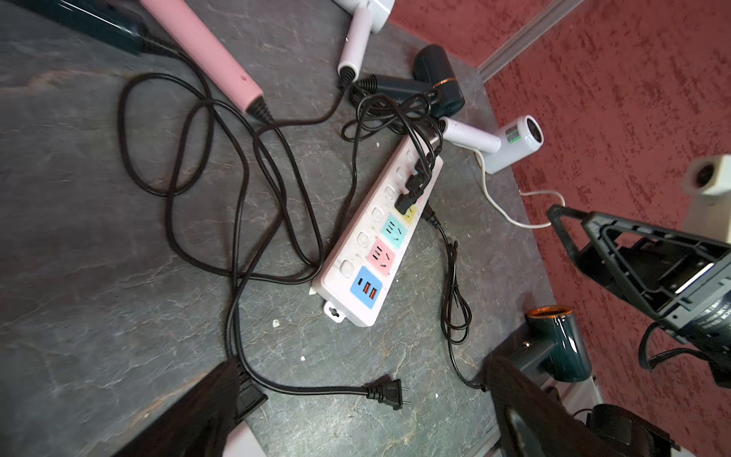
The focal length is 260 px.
<question>From where this photo was taken, how far away is the loose plug near (x=388, y=391)? Roughly is fine. Answer in a sentence.</question>
<answer>From the viewpoint of this photo, the loose plug near (x=388, y=391) is 29 cm away.</answer>
<question>How much greater is the camera distance to the spot at (x=256, y=158) than to the spot at (x=118, y=242)? Roughly is fine. Answer in a sentence.</question>
<answer>The spot at (x=256, y=158) is farther from the camera than the spot at (x=118, y=242) by 6 cm.</answer>
<question>Which is the more faraway one, the spot at (x=603, y=437) or the spot at (x=649, y=89)? Answer in a sentence.</question>
<answer>Given the spot at (x=603, y=437) and the spot at (x=649, y=89), the farther one from the lens is the spot at (x=649, y=89).</answer>
<question>does the spot at (x=524, y=237) sit closer to the lens than the spot at (x=225, y=181) does</question>
<answer>No</answer>
<question>Estimate the distance between the camera and the spot at (x=327, y=401). Roughly is fine. Answer in a sentence.</question>
<answer>From the viewpoint of this photo, the spot at (x=327, y=401) is 26 cm away.</answer>
<question>Measure how far the loose plug near (x=388, y=391) and the spot at (x=118, y=242) are from each other. Roughly is fine. Answer in a sentence.</question>
<answer>The direct distance between the loose plug near (x=388, y=391) and the spot at (x=118, y=242) works out to 29 cm.</answer>
